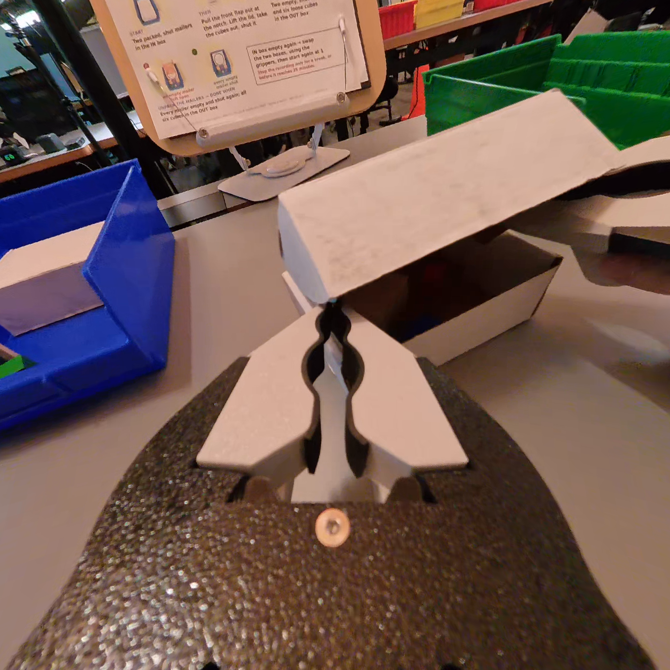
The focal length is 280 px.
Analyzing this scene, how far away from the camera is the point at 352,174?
120 mm

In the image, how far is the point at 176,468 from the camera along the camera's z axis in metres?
0.06

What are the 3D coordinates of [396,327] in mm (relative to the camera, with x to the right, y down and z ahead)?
(48, -6, 221)

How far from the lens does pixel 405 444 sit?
69 millimetres

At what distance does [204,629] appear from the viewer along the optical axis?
3.9 cm

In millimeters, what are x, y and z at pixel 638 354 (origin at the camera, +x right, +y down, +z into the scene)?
(196, 12, 181)

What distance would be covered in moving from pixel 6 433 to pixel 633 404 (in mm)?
449

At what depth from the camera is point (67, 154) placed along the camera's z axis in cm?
119.6

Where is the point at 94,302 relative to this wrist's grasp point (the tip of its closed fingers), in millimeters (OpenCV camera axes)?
(-275, -23, 169)

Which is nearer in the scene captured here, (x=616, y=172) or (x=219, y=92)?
(x=616, y=172)

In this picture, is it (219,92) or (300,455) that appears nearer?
(300,455)

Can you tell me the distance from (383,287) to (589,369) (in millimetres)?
142

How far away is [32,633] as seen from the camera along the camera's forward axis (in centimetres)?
12.7

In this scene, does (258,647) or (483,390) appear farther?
(483,390)

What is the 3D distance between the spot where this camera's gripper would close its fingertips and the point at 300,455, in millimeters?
95

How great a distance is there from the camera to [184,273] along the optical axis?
1.155ft

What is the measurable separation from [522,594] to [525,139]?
16.6cm

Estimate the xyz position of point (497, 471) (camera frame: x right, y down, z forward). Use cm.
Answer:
(3.6, 3.1, 6.3)

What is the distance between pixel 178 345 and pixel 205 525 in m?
0.25

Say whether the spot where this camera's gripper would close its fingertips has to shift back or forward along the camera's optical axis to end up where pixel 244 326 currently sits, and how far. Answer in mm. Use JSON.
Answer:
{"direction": "forward", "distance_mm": 114}

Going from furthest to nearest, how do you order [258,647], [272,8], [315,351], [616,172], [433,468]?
[272,8], [616,172], [315,351], [433,468], [258,647]

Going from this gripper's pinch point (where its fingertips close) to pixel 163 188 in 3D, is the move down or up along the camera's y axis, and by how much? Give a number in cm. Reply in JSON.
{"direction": "up", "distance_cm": 37.0}

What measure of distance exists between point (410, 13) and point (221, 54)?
1.69m

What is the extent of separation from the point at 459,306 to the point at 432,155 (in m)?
0.13

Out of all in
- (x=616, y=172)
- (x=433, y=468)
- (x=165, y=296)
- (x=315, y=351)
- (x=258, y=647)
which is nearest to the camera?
(x=258, y=647)

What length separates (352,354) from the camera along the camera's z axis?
4.01 inches

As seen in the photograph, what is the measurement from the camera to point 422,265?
0.23 m
